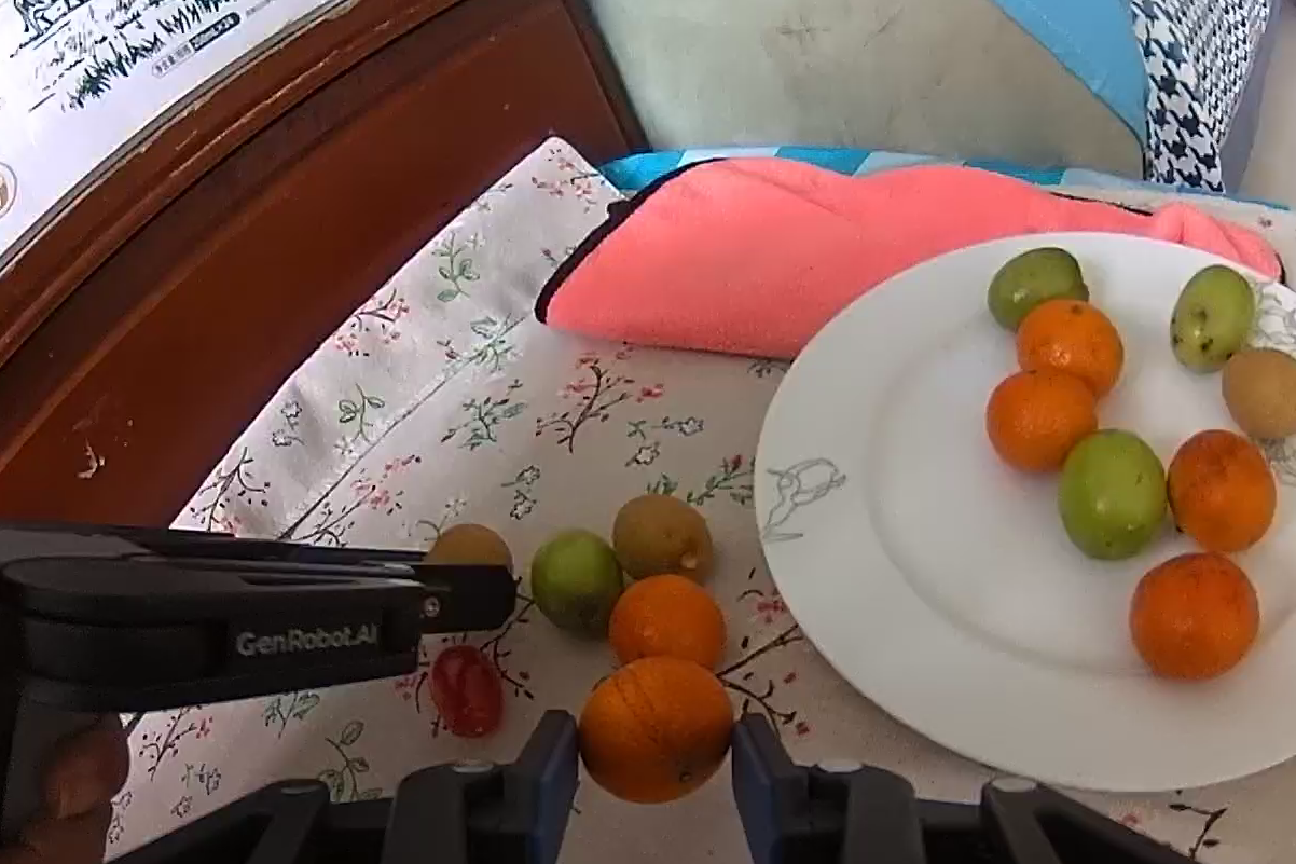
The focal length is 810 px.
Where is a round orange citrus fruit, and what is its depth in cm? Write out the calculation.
Position in the image: (658, 724)
Edges: (618, 670), (691, 789)
Size in pixels = √((691 − 618)² + (789 − 670)²) = 140 px
Real size ≈ 2.5 cm
Distance from the camera = focal length × real size ÷ size in pixels = 810 × 2.5 ÷ 140 = 14.5 cm
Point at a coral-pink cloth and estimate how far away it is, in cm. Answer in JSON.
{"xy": [742, 257], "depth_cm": 29.8}
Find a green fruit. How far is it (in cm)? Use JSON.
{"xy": [1113, 501], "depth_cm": 17.1}
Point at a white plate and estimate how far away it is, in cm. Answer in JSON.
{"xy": [933, 573], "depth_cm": 20.2}
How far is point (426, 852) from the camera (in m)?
0.073
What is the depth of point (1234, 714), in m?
0.142
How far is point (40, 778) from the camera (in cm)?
12.9
